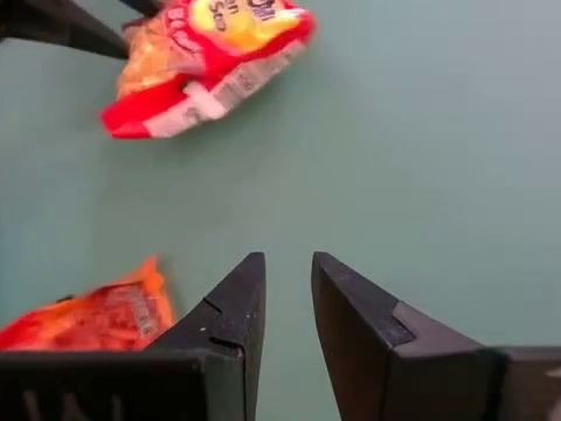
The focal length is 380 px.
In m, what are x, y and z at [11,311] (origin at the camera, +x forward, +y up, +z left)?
(0.236, -0.065, 0.174)

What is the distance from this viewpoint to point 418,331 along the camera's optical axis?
0.218 feet

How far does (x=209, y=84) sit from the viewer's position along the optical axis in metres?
0.199

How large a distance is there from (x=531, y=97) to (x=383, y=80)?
2.87 inches

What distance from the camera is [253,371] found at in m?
0.067

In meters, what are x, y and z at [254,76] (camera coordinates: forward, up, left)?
(0.204, 0.071, 0.014)

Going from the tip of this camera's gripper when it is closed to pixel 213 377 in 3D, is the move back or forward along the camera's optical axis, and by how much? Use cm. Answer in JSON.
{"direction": "back", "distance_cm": 7.4}

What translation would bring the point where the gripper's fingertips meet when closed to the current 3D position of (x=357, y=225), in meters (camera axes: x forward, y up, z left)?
(0.085, 0.012, -0.033)

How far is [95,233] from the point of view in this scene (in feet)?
0.786

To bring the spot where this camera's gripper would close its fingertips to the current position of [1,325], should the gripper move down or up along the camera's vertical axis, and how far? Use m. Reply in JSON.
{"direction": "down", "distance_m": 0.055}

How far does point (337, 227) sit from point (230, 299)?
0.416 feet

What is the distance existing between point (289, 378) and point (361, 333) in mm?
115

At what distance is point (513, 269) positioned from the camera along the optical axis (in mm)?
168

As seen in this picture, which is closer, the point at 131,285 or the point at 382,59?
the point at 131,285

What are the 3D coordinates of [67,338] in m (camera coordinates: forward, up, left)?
(0.174, -0.060, 0.101)

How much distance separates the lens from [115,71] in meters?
0.294

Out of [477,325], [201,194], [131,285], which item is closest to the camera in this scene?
[477,325]

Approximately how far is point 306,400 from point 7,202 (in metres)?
0.257

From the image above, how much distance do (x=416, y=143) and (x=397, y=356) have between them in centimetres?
16.1

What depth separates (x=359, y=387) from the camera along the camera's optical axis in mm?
76

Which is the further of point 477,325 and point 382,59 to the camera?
point 382,59

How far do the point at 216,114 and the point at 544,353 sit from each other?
0.189 metres

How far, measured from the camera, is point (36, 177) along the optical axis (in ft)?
0.905

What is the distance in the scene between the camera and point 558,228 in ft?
0.556

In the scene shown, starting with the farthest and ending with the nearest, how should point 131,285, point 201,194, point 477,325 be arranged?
1. point 201,194
2. point 131,285
3. point 477,325

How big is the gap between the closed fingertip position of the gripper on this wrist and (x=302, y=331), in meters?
0.083

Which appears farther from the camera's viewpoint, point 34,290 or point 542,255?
point 34,290
